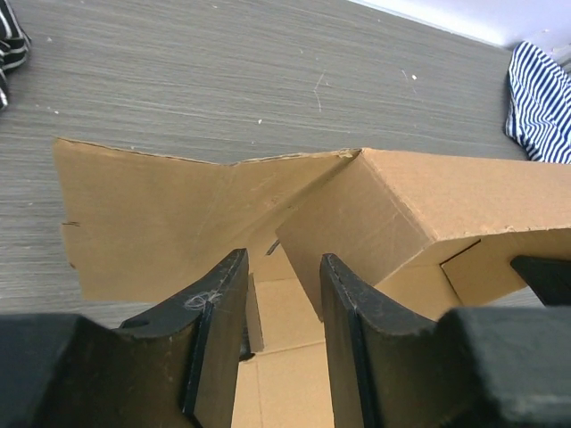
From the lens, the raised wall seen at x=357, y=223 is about 0.152 meters away.
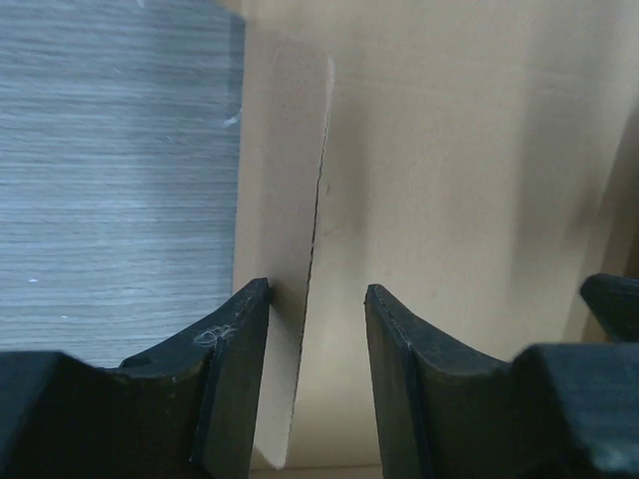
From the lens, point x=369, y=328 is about 0.133 meters away.
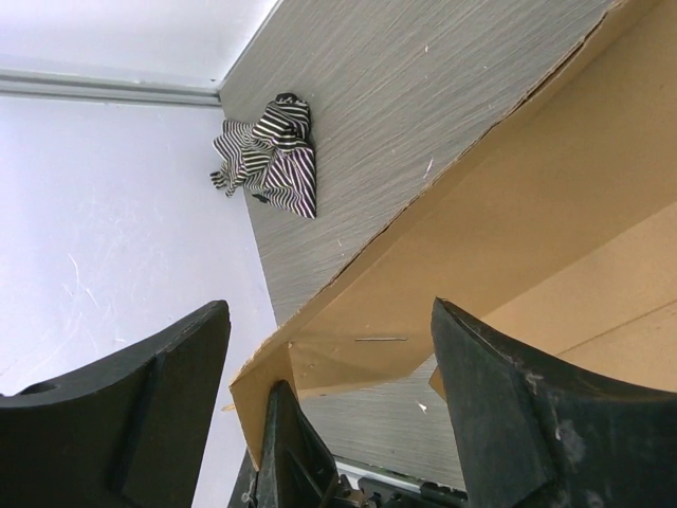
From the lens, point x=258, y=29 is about 0.684 meters away.
